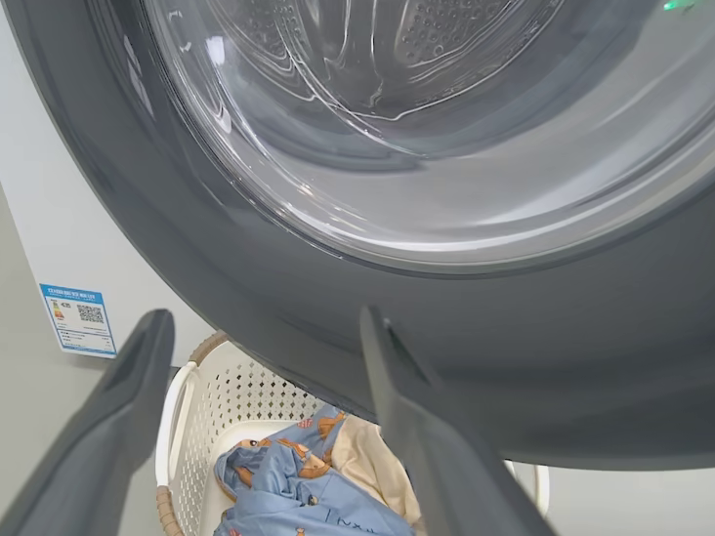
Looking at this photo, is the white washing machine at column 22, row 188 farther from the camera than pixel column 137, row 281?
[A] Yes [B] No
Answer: B
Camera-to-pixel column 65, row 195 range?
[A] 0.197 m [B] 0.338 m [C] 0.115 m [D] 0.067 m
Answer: B
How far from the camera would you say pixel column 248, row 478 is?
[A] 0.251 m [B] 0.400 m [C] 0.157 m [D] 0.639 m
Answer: B
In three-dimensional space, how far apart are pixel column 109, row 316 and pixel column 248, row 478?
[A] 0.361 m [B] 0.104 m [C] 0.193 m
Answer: C
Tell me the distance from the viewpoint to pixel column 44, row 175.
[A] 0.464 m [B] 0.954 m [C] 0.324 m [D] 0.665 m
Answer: C
